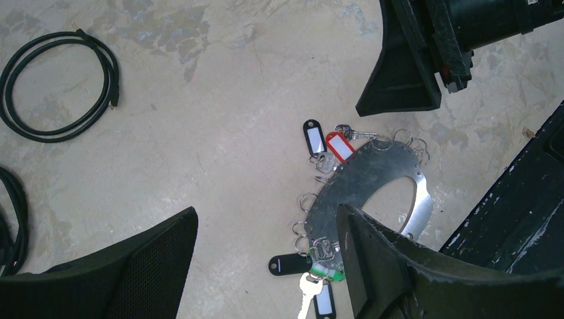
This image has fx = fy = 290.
Question: Ranking the objects by how close they appear to the image's bottom edge, closest first, does the red-tagged key near (339, 146) rank above the plain silver key near (312, 287)?
Answer: no

Question: Would a small rightward shift of the gripper, as seen by the wrist camera, take it toward or away from the red-tagged key near (339, 146)?
Answer: toward

